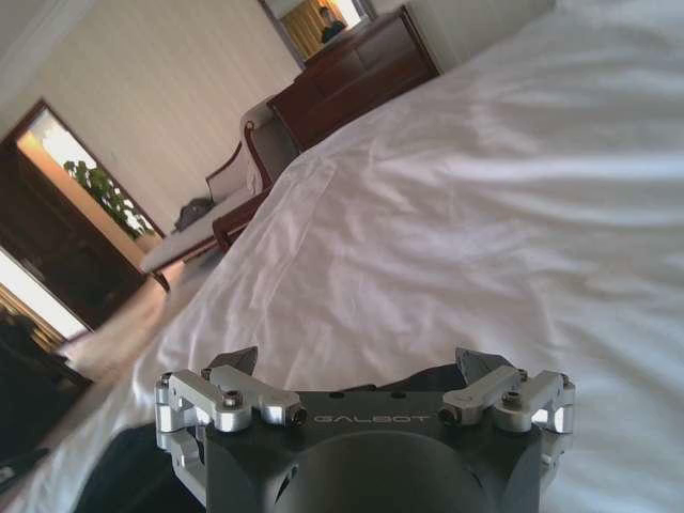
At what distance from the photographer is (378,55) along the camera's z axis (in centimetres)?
278.8

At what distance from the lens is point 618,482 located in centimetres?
23.1

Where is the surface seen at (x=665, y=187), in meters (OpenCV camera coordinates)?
(0.308, -0.068, 0.389)

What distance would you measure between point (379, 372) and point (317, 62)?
9.627ft

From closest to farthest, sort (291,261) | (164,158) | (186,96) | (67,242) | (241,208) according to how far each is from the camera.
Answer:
(291,261) < (241,208) < (186,96) < (164,158) < (67,242)

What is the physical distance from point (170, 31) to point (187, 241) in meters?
1.741

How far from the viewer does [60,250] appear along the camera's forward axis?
449.0 cm

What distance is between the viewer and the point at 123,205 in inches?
204.76

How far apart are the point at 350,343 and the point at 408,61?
8.926 feet

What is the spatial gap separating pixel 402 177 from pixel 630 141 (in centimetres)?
40.4

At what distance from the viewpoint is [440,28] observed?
3033 mm

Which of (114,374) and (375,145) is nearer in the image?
(375,145)

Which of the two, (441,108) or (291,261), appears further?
(441,108)

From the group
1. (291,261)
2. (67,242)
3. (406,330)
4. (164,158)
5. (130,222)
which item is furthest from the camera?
(130,222)

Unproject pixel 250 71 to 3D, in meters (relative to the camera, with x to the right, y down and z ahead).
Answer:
(-0.722, -1.576, 3.462)

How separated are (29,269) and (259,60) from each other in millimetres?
3127

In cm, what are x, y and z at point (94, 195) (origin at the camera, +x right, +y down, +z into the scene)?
(-297.9, -80.1, 509.2)

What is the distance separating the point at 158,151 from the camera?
404.8 cm

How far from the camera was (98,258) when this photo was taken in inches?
189.12

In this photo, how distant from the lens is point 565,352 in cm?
31.4

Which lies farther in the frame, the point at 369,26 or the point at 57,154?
the point at 57,154

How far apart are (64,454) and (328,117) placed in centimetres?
282.0

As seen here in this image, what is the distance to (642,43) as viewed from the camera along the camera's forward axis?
65.9 cm
